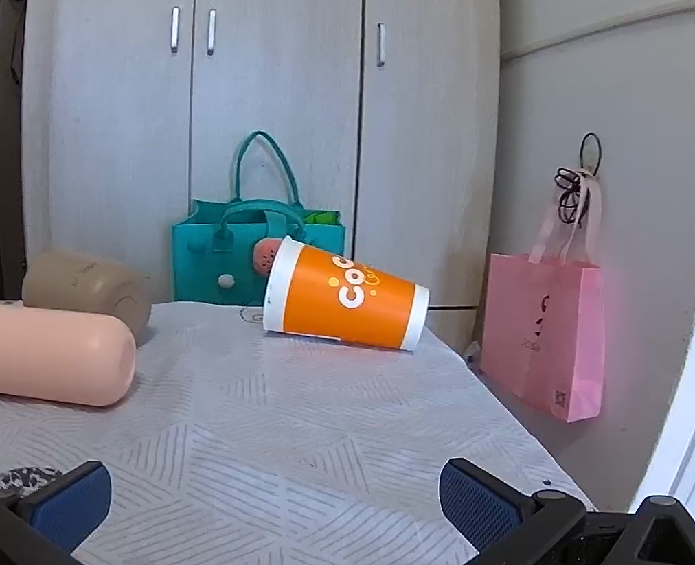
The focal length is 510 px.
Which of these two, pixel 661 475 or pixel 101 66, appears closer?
pixel 661 475

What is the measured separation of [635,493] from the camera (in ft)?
2.243

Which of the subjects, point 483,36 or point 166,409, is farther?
point 483,36

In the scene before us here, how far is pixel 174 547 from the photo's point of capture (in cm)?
19.0

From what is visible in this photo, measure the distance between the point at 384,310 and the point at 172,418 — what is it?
20.5 centimetres

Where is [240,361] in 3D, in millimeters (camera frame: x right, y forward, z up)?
(-84, 392, -61)

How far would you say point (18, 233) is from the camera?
3.218 ft

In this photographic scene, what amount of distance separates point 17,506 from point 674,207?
82.8 cm

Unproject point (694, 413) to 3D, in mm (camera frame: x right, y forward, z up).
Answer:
(553, 650, -177)

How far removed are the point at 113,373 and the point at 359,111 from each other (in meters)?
0.888

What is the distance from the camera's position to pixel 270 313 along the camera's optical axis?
433 millimetres

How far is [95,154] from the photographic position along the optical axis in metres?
0.904

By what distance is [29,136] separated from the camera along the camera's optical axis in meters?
0.851

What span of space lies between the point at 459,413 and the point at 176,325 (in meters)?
0.262

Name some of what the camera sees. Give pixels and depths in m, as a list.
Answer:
- orange cup (344,303): 0.429 m
- pink bag (543,340): 0.866 m
- teal bag (255,258): 0.831 m
- wardrobe (268,79): 0.975 m

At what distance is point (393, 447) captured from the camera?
0.970 ft

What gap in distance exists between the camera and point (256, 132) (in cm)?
93.4

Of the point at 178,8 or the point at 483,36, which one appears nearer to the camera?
the point at 178,8
